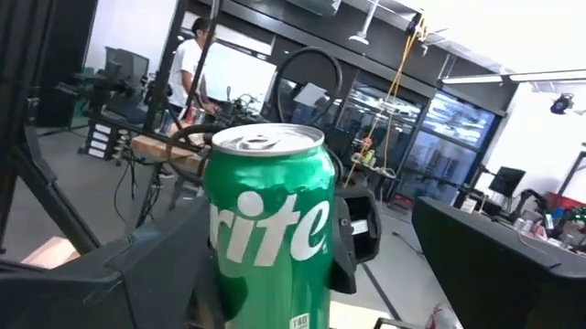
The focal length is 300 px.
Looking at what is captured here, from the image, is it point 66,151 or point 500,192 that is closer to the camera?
point 66,151

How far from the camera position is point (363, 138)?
4.284m

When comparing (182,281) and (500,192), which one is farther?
(500,192)

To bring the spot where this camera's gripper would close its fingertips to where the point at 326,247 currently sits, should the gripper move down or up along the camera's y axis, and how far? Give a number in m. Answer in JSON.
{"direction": "down", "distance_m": 0.024}

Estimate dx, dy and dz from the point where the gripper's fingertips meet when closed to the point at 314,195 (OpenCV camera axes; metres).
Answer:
(0.000, -0.004, 0.021)

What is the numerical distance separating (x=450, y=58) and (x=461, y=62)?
19.5 cm

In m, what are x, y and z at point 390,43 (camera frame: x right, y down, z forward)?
(1.409, -1.666, 4.187)

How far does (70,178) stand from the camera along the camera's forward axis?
94.93 inches

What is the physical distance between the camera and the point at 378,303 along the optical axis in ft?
7.601

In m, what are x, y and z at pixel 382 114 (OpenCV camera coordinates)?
(1.355, -0.688, 4.410)

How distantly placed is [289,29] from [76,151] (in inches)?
113.38

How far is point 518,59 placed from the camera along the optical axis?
3.754 m

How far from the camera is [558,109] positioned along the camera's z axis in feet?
12.231

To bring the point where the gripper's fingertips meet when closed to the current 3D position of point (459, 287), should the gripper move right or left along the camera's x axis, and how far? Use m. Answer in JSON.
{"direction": "right", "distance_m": 0.037}

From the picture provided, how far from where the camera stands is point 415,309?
7.943ft

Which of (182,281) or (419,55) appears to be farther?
(419,55)

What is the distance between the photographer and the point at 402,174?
15.174ft

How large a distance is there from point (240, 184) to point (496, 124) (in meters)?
5.460

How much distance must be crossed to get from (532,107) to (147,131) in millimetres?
4762

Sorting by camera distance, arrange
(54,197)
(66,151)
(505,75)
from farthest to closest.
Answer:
(505,75) → (66,151) → (54,197)

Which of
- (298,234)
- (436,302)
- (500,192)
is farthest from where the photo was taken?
(500,192)

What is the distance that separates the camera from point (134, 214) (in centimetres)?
154.0

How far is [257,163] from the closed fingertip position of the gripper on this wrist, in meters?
0.034

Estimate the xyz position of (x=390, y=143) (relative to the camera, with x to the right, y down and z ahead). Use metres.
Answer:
(1.509, -0.273, 4.507)

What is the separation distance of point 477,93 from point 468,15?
4.712 feet

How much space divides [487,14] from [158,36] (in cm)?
373.2

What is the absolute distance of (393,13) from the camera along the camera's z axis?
387.7cm
